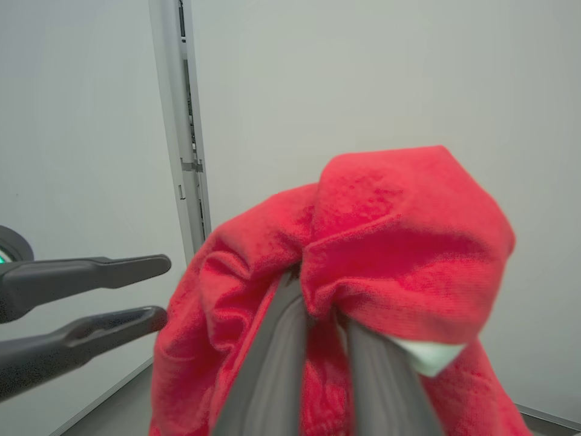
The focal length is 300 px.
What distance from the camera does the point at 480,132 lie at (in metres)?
0.47

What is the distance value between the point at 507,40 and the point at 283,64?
39.4 cm

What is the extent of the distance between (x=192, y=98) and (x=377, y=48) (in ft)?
1.49

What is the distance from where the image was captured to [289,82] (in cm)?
60.9

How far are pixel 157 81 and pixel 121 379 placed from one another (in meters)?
0.64

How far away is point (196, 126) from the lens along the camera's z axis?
76.4cm

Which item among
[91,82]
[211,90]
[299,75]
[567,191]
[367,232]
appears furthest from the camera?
[211,90]

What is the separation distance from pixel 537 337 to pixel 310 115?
622 millimetres

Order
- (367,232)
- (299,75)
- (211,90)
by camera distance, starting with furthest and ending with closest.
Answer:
1. (211,90)
2. (299,75)
3. (367,232)

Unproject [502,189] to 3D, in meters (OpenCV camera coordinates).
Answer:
(0.370, -0.049, 0.482)

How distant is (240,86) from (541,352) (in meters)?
0.82

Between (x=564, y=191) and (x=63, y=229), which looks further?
(x=63, y=229)

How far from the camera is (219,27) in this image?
0.64 m

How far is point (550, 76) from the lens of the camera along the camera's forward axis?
1.318 ft

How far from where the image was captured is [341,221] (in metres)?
0.08

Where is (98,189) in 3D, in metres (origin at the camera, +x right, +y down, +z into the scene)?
(-0.345, -0.052, 0.558)

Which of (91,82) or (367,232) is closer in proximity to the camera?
(367,232)

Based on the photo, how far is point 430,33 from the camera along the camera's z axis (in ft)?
1.51

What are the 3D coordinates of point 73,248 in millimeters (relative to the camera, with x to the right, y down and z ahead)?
(-377, 53, 540)

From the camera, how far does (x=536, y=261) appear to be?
48.4cm

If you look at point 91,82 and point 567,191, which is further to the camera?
point 91,82

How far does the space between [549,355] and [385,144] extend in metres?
0.51

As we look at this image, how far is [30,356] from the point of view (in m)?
0.11
